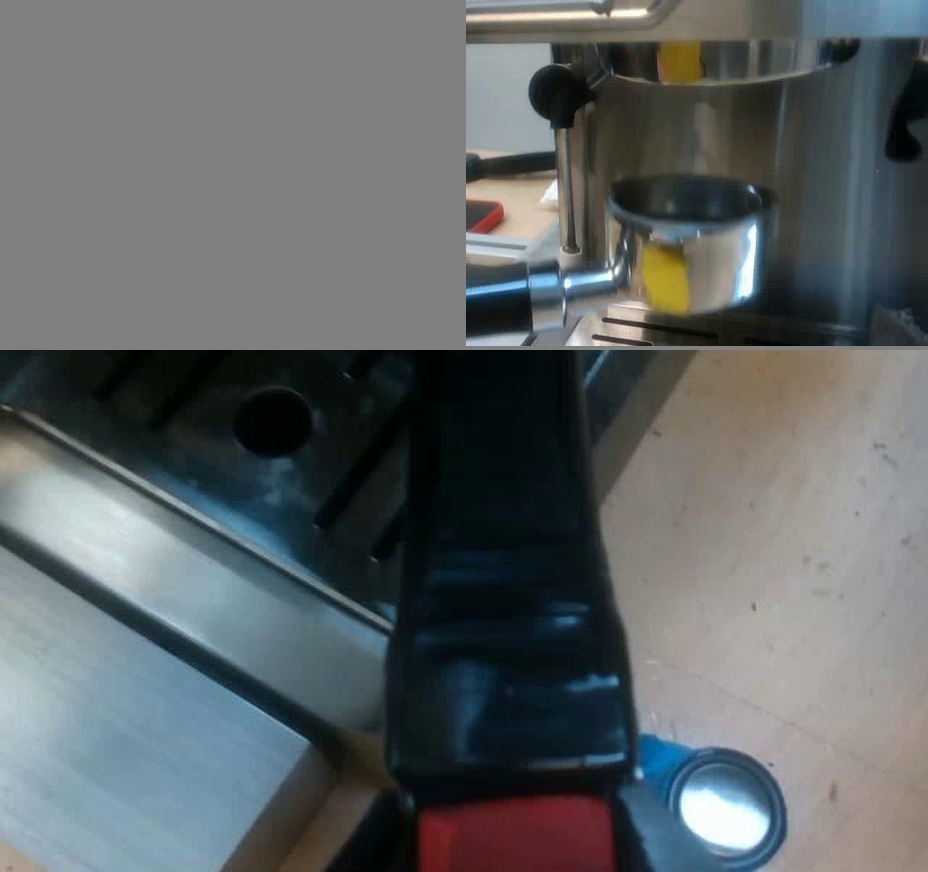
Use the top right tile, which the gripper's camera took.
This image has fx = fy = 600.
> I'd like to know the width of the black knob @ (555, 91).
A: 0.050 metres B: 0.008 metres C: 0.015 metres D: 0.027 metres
D: 0.027 metres
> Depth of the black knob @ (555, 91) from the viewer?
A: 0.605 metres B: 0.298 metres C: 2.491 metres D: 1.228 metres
B: 0.298 metres
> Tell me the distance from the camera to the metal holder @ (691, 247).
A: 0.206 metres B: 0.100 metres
A: 0.206 metres
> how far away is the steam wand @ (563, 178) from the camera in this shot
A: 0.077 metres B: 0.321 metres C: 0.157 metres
B: 0.321 metres
